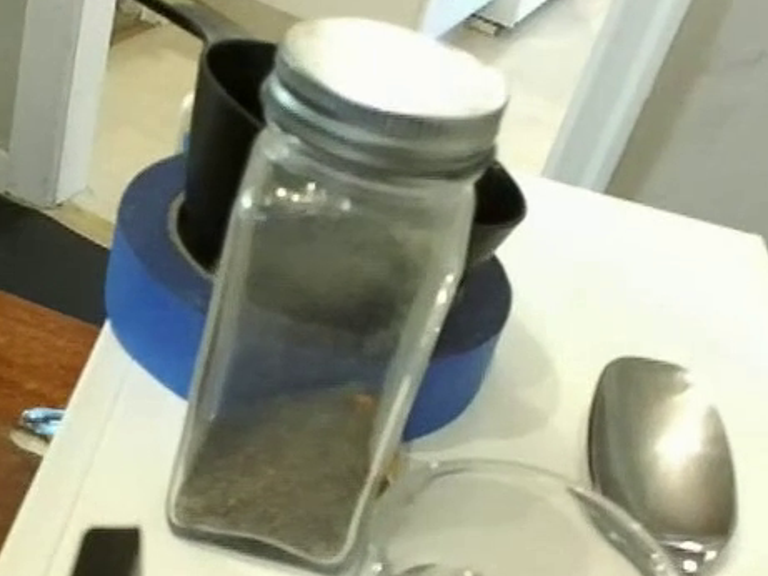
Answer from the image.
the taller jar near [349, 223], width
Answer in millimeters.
42 mm
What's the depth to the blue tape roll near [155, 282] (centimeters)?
29.8 cm
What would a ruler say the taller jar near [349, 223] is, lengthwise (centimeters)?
10.8 cm
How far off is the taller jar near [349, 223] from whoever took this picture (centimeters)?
21.5 cm
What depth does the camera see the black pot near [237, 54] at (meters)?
0.315 m
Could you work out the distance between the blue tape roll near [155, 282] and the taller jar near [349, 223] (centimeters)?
9.2 cm
